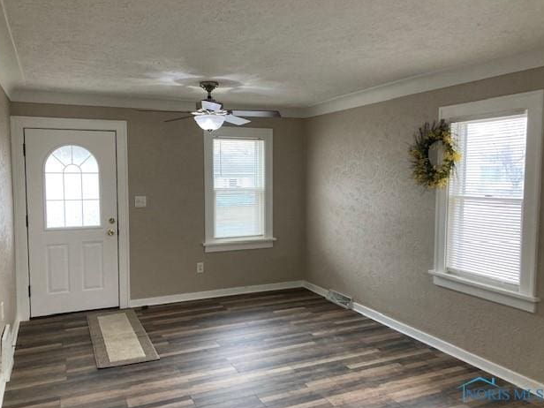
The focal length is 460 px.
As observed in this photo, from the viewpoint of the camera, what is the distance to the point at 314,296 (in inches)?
226

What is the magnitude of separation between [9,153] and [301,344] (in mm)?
3300

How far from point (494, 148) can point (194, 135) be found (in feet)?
10.8

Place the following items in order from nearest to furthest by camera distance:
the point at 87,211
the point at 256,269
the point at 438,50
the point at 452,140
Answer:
the point at 438,50
the point at 452,140
the point at 87,211
the point at 256,269

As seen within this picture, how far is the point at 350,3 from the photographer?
2.28 m

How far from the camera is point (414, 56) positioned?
11.0ft

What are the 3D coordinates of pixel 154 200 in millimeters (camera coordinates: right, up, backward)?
(-1347, 35, -5331)

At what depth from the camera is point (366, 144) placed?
16.0 ft

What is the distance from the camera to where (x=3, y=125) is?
13.3 feet

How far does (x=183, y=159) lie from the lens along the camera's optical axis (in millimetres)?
5435

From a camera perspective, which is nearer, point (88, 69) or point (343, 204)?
point (88, 69)

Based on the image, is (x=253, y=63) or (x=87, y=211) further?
(x=87, y=211)

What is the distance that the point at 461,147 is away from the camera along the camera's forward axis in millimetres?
3765

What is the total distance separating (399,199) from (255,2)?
2.71 meters

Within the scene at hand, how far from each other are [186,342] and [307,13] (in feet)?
9.95

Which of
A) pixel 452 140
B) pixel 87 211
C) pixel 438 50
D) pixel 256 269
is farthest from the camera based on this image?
pixel 256 269

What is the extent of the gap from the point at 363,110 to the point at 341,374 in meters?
2.70

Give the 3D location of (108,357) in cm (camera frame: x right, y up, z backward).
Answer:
(-136, -127, -384)

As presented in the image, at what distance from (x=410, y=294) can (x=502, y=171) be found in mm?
1473

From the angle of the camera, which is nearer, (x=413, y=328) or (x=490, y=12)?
(x=490, y=12)

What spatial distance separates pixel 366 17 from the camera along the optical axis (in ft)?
8.17

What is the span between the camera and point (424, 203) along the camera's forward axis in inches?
163

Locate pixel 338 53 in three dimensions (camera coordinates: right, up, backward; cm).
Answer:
(47, 105, -324)
